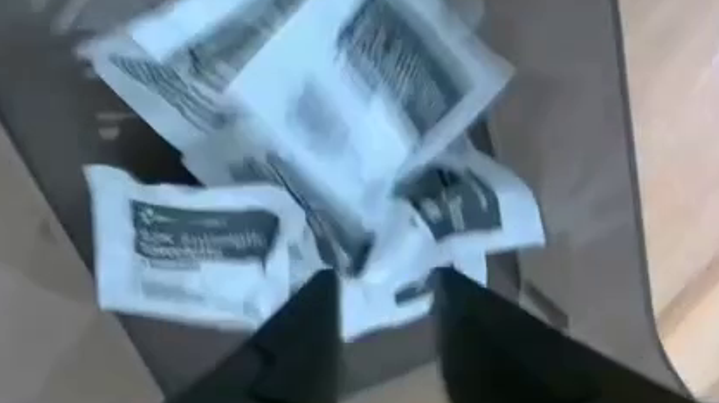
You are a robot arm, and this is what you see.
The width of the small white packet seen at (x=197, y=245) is 4.9 cm.
